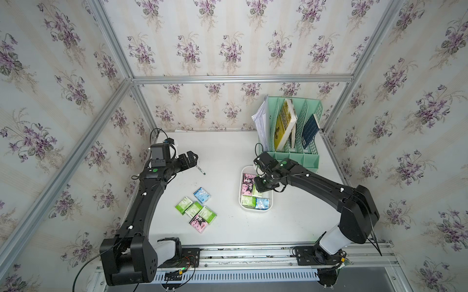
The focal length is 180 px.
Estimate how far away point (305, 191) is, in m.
0.55
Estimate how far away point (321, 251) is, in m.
0.66
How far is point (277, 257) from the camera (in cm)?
76.3
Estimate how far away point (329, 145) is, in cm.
121.5
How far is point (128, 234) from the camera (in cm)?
40.8
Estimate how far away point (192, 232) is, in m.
0.81
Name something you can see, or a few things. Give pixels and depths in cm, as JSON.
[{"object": "yellow book", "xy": [281, 136], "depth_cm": 101.0}, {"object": "dark blue notebook", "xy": [308, 133], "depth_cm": 108.7}, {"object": "aluminium mounting rail", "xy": [360, 255], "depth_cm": 77.0}, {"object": "thin book in organizer", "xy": [293, 136], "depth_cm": 105.5}]
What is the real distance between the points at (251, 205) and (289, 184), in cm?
33.8
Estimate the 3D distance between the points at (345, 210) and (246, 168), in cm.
57.3
